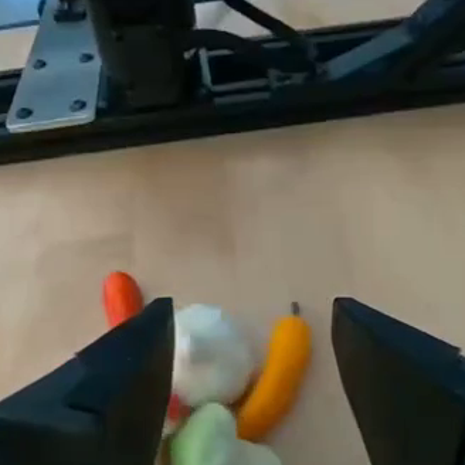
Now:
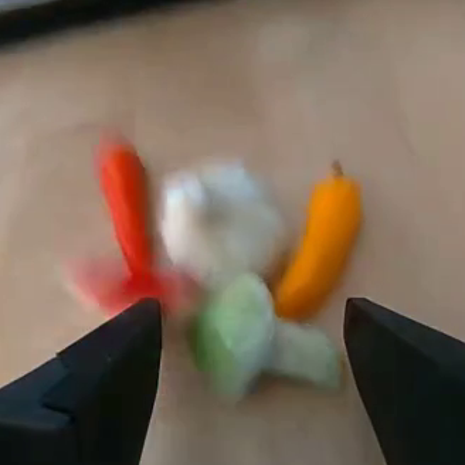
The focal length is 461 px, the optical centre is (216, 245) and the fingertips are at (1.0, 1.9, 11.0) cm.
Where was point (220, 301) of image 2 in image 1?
[191, 427]
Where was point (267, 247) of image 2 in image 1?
[234, 378]
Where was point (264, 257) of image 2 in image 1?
[231, 387]
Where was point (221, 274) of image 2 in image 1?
[196, 399]
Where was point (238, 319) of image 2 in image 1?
[210, 442]
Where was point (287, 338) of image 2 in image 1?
[245, 455]
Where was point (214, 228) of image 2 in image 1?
[196, 365]
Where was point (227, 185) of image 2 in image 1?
[207, 327]
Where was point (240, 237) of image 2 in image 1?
[213, 370]
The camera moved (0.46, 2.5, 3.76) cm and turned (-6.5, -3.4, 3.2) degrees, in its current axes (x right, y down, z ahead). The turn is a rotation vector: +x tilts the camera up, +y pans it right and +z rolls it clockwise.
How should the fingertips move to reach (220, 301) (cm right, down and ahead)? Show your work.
In image 1: (191, 427)
Lens distortion: small
Without the rotation = (191, 427) rotated by (6.5, 3.4, -3.2) degrees = (227, 369)
Disparity in y = 369 − 301 = 68 px
Pixels from centre = 369 − 245 = 124 px
Depth = (focal length × move down − pixels from centre × move ahead) / disparity = (461 × 2.5 − 124 × 3.76) / 68 = (1152.5 − 466.24) / 68 = 686.26 / 68 = 10.1 cm
Right of the camera = (x − centre x) × depth / focal length = (220 − 216) × 10.1 / 461 = 0.1 cm
Down from the camera = (y − centre y) × depth / focal length = (301 − 245) × 10.1 / 461 = 1.2 cm
Offset = (right, down, depth) − fingertips = (0.1, 1.2, 10.1) − (1.0, 1.9, 11.0) = (-0.9, -0.7, -0.9) cm
Would the fingertips close on that exact spot? yes
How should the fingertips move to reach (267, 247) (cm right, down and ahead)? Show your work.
In image 1: (234, 378)
Lens distortion: small
Without the rotation = (234, 378) rotated by (6.5, 3.4, -3.2) degrees = (267, 321)
Disparity in y = 321 − 247 = 74 px
Pixels from centre = 321 − 245 = 76 px
Depth = (focal length × move down − pixels from centre × move ahead) / disparity = (461 × 2.5 − 76 × 3.76) / 74 = (1152.5 − 285.76) / 74 = 866.74 / 74 = 11.7 cm
Right of the camera = (x − centre x) × depth / focal length = (267 − 216) × 11.7 / 461 = 1.3 cm
Down from the camera = (y − centre y) × depth / focal length = (247 − 245) × 11.7 / 461 = 0.1 cm
Offset = (right, down, depth) − fingertips = (1.3, 0.1, 11.7) − (1.0, 1.9, 11.0) = (0.3, -1.8, 0.7) cm
Would the fingertips close on that exact spot? maybe
